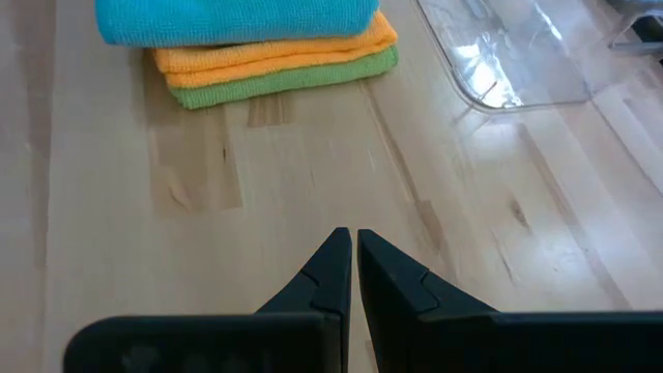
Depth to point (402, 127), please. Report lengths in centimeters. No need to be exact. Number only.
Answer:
23
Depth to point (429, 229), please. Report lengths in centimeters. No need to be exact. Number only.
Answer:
20
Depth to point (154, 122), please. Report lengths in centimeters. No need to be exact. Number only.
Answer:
19
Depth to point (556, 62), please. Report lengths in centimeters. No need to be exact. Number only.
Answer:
31
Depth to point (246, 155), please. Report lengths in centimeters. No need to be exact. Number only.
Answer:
19
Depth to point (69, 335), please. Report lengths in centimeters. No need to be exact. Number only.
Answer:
14
